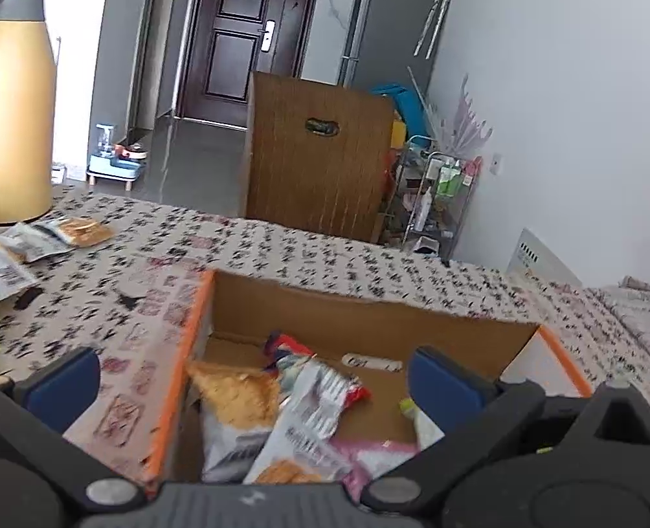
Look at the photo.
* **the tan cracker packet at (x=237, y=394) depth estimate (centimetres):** 27.7
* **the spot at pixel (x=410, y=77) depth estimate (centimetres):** 295.0
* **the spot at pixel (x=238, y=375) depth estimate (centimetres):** 29.1
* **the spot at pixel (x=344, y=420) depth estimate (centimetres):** 37.5
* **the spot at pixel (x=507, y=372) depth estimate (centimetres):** 47.0
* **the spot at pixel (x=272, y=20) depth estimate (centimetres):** 427.3
